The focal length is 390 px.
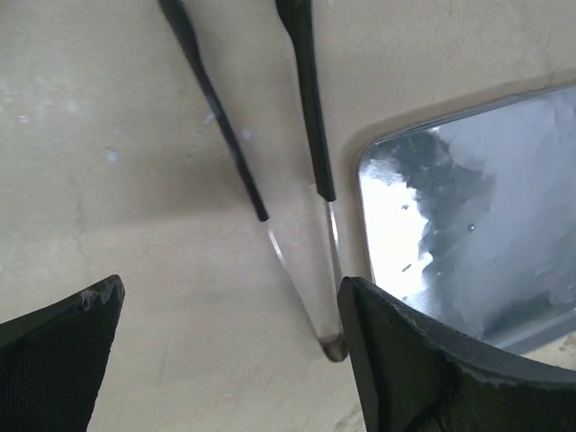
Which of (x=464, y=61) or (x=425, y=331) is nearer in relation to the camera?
(x=425, y=331)

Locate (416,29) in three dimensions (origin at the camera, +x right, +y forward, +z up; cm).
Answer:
(7.1, 22.1, 10.4)

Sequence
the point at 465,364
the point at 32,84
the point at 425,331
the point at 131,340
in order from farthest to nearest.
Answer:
the point at 131,340 → the point at 32,84 → the point at 425,331 → the point at 465,364

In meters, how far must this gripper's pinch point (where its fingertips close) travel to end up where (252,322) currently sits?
0.105

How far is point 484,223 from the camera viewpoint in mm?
265

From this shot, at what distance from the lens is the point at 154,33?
0.185m

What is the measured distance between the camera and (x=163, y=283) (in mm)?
221

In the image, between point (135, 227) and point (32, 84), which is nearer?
point (32, 84)

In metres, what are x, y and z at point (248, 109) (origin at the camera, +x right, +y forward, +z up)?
(-0.021, 0.207, 0.057)

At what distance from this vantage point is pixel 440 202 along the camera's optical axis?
0.825 ft

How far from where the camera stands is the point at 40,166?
7.32 inches

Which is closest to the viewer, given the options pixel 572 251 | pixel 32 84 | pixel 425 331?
pixel 425 331

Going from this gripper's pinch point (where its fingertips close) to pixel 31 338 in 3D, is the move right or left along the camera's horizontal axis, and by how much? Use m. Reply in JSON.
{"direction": "left", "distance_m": 0.037}

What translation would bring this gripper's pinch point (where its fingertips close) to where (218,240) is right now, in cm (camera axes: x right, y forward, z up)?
(-2.2, 7.6, 1.2)

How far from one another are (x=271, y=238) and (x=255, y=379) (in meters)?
0.100

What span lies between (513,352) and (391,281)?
0.130 metres

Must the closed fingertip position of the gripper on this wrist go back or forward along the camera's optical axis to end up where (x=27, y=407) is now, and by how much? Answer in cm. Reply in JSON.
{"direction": "back", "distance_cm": 6.9}

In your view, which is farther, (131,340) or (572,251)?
(572,251)

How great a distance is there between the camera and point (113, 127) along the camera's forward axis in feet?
0.626

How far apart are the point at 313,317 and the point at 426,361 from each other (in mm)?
174

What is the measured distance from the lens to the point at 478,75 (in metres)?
0.240

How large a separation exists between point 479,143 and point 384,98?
6.9 cm

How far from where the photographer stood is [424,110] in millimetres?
236

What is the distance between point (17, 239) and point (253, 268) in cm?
12.9

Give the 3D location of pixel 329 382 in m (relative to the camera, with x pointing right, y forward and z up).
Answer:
(0.029, 0.274, -0.117)

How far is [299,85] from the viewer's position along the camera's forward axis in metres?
0.211

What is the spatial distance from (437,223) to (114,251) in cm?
19.8
